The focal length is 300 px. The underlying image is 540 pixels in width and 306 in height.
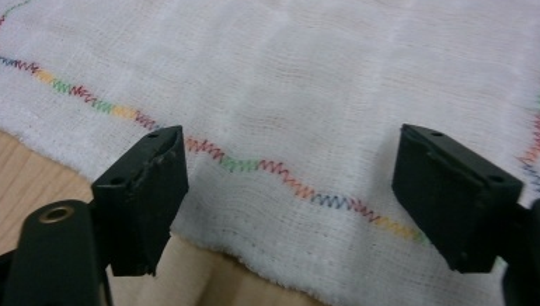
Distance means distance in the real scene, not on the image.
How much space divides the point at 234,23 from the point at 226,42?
0.043ft

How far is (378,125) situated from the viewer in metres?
0.135

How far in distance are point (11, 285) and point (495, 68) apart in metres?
0.194

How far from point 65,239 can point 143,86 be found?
110mm

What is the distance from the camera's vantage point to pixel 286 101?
0.480 ft

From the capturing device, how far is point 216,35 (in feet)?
0.533

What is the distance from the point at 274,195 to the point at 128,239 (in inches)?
2.53

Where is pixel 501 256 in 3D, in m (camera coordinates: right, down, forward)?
(0.057, 0.026, 0.075)

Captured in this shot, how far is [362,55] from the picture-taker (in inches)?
5.99

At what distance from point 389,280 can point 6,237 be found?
0.536 feet

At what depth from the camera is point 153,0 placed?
0.565ft

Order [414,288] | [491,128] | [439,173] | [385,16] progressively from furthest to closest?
[385,16]
[491,128]
[414,288]
[439,173]

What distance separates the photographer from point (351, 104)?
143 millimetres

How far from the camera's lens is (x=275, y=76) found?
0.497ft

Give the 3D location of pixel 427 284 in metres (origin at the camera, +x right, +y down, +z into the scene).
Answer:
(0.059, 0.050, 0.114)

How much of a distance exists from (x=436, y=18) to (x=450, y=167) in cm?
11.6

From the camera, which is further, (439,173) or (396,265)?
(396,265)

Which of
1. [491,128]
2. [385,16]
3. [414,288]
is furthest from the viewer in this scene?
[385,16]

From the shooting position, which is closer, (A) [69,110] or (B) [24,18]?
(A) [69,110]

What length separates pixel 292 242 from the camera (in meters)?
0.123

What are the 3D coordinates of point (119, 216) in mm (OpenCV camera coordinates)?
(-35, 15, 71)

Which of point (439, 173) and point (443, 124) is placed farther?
point (443, 124)

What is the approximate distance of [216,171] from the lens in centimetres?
13.1
